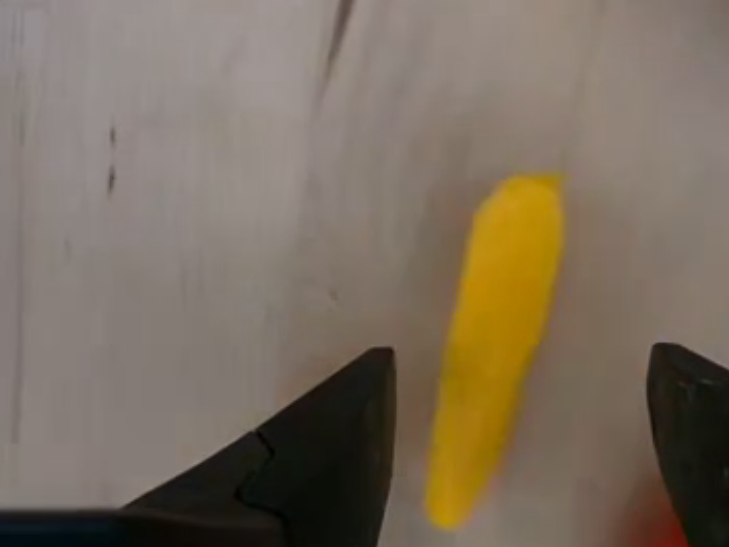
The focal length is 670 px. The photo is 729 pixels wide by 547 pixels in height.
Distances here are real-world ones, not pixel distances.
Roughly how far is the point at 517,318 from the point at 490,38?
48 mm

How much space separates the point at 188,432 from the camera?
125 millimetres

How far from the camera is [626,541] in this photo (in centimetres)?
12.3

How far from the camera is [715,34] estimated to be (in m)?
0.108

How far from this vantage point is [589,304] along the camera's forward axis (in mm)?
117

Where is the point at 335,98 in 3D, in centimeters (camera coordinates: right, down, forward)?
(-0.5, -3.0, 11.5)

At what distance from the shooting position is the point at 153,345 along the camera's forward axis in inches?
4.86

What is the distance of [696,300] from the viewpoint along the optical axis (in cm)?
11.5

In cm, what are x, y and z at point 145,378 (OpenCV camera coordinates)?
(-3.8, 1.9, 12.4)

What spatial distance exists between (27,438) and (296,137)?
0.072 metres

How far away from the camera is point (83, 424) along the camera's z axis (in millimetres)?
126

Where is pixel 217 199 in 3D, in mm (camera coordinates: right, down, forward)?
(-25, -13, 119)

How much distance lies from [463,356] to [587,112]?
0.047 metres

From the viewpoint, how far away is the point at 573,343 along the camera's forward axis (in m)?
0.118

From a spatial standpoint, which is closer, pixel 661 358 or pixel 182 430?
pixel 661 358

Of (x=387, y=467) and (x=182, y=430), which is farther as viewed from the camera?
(x=182, y=430)

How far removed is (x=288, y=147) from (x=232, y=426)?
0.167 feet

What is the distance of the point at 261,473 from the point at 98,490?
0.076m

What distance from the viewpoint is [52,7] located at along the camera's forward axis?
11.6 centimetres

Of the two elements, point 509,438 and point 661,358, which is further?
point 509,438

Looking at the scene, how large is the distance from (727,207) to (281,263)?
80 millimetres
